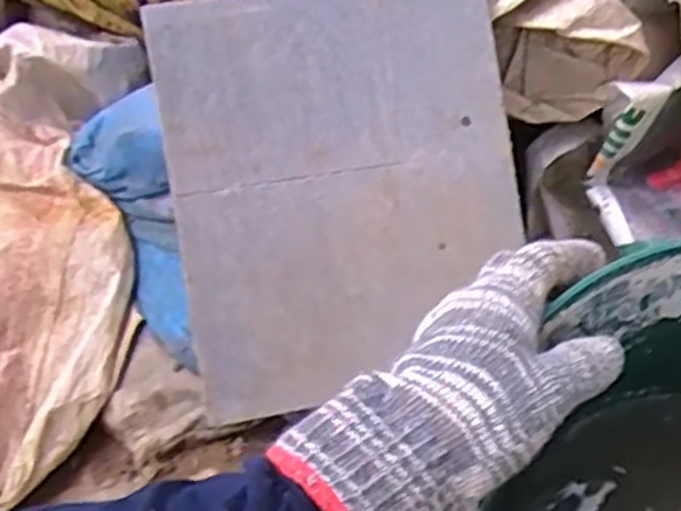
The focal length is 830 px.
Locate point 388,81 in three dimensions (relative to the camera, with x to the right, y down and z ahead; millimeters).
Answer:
(43, -152, 720)

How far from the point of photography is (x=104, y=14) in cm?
80.8

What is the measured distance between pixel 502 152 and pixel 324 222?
0.554ft

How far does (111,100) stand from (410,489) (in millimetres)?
612

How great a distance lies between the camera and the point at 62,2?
815 mm

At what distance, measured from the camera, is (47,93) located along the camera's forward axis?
85.0 cm

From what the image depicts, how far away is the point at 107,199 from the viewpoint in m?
0.844

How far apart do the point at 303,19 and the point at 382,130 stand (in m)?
0.115

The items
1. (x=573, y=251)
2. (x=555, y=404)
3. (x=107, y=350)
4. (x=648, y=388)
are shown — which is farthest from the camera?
(x=107, y=350)

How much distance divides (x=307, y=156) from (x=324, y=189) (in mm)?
31

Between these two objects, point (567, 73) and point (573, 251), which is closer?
point (573, 251)

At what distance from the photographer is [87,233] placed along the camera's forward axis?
82.7 centimetres

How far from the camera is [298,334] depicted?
73.6 cm

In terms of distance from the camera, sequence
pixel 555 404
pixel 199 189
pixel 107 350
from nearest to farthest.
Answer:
pixel 555 404
pixel 199 189
pixel 107 350

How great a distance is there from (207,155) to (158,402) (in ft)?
0.724

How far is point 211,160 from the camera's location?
2.283 feet

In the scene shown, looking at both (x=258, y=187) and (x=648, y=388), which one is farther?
(x=258, y=187)

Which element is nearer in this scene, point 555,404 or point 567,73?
point 555,404

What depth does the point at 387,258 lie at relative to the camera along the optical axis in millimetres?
731

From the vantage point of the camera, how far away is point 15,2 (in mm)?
841

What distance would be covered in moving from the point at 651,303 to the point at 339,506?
0.222 metres

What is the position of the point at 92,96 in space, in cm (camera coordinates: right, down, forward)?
(-23.5, -15.6, 84.9)

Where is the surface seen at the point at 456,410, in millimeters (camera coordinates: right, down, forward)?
(50, 66, 355)
